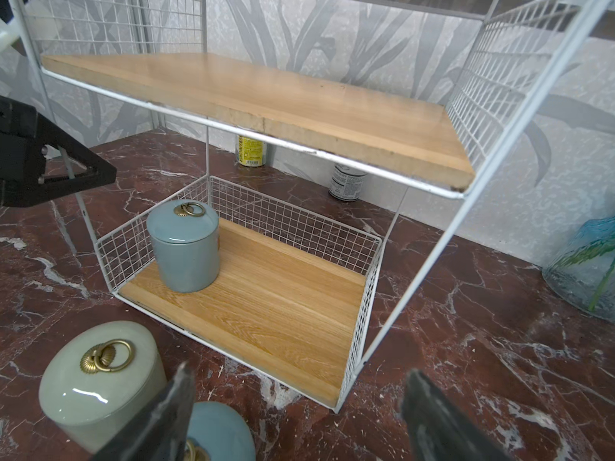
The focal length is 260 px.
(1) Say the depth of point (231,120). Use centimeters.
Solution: 16.5 centimeters
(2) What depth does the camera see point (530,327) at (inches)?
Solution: 16.3 inches
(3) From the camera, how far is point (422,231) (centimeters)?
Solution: 56.8 centimeters
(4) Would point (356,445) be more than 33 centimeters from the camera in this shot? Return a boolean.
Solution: False
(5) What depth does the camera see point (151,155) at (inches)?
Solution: 24.7 inches
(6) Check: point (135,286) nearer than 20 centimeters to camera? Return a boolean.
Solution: False
